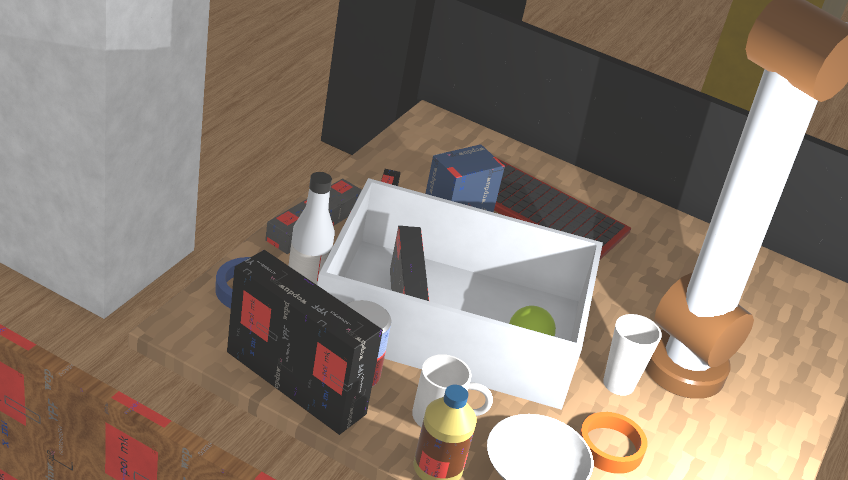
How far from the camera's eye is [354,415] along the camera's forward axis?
162.8 centimetres

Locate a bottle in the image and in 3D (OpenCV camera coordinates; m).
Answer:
(313, 230), at (-0.157, -0.013, 1.711)

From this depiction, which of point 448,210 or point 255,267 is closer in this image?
point 255,267

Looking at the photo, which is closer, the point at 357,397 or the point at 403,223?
the point at 357,397

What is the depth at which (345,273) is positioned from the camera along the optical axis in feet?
6.172

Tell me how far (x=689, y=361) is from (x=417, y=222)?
472mm

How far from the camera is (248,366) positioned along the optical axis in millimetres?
1690

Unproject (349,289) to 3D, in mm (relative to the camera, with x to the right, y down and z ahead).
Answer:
(-105, 70, 1695)

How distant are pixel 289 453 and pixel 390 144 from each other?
2.634 feet

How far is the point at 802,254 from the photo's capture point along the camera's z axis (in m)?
2.115

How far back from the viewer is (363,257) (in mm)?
1928

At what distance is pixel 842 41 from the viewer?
1.427 meters

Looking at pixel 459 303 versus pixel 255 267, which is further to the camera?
pixel 459 303

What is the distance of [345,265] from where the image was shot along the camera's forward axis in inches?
73.16

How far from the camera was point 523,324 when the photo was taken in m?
1.772

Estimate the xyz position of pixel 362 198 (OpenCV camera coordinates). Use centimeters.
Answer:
(-9.5, -6.4, 185.4)

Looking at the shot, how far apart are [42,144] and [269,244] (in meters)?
0.984

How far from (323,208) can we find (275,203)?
5.476 ft

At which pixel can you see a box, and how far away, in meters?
[303, 340], 1.586 meters
